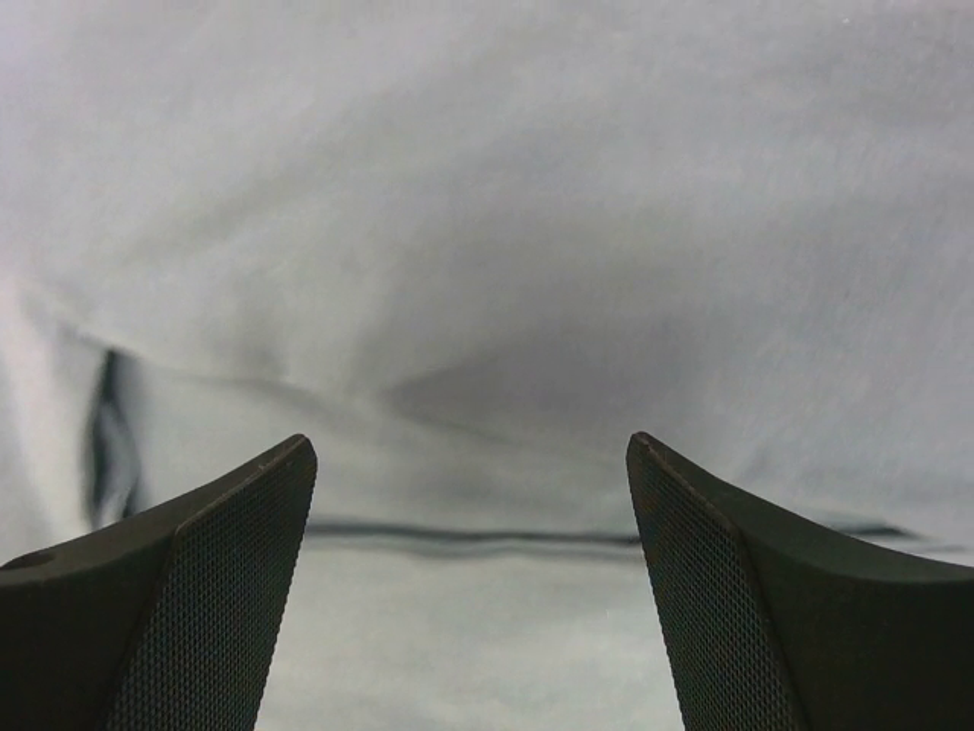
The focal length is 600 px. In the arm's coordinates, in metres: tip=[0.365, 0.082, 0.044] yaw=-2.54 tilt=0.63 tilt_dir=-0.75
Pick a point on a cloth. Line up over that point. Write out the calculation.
Cloth: pixel (467, 242)
Where the gripper would land: (484, 412)
Offset right in the picture ≈ -0.003 m
Offset up in the picture ≈ 0.048 m
Picture right, in the arm's axes = (cos(yaw), sin(yaw)) = (cos(-2.54), sin(-2.54)) = (-0.824, -0.566)
Picture up, in the arm's axes = (-sin(yaw), cos(yaw)) = (0.566, -0.824)
Move = offset right × picture right + offset up × picture up = -0.003 × (-0.824, -0.566) + 0.048 × (0.566, -0.824) = (0.030, -0.038) m
New position = tip + move = (0.365, 0.082) + (0.030, -0.038) = (0.395, 0.044) m
Distance to move = √(0.030² + (-0.038)²) = 0.048 m
Lined up before the move (within 0.02 m)? 0.048 ≥ 0.02, so no
